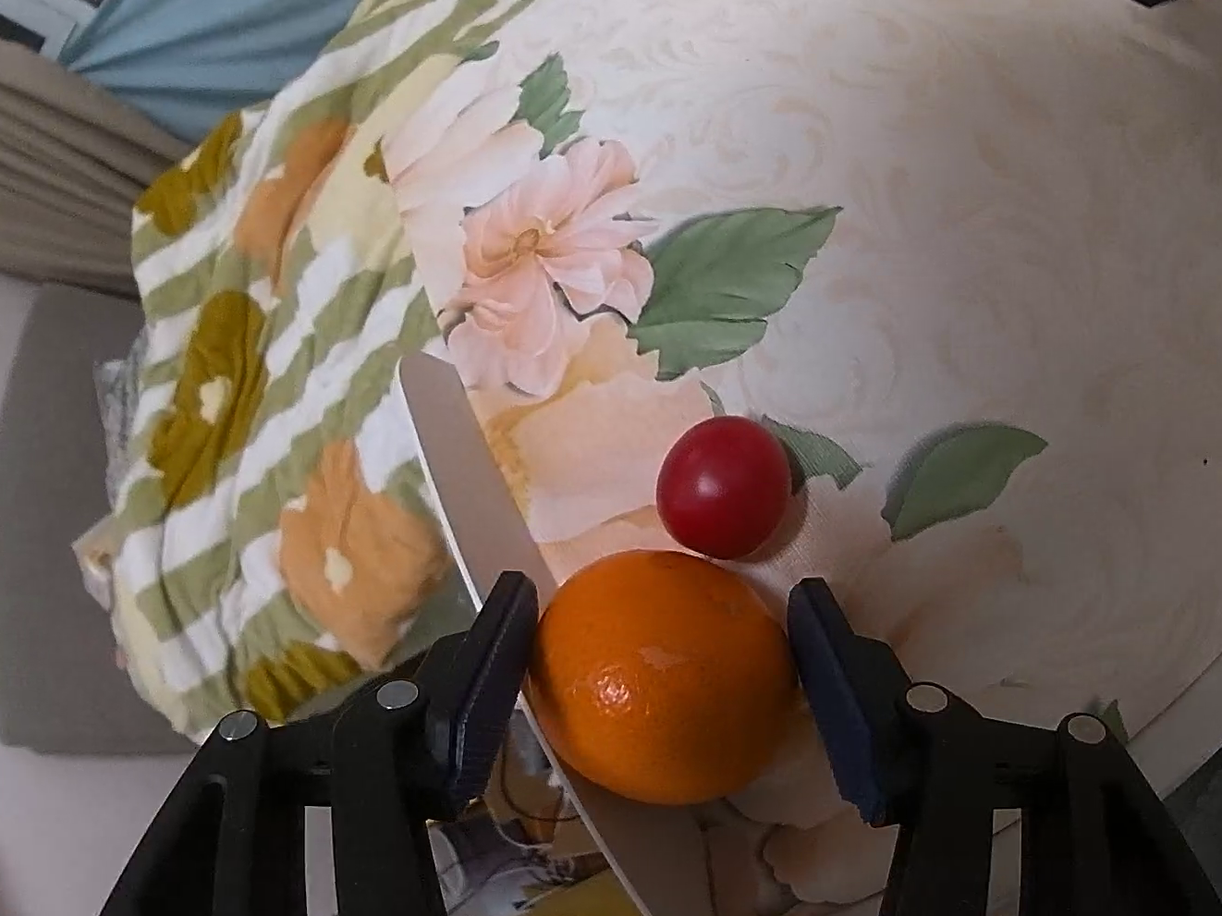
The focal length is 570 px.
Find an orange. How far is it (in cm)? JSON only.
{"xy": [661, 683], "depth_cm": 8.8}
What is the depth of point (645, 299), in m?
0.169
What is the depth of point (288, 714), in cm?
60.2
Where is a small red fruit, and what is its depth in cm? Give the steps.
Pixel: (723, 491)
Edge pixels: (663, 462), (786, 509)
Span in pixels = sqrt((786 - 663)^2 + (509 - 462)^2) = 132 px
True span: about 3.0 cm
Distance from the camera = focal length * true span / span in pixels = 570 * 3.0 / 132 = 13.0 cm
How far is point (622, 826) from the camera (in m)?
0.105
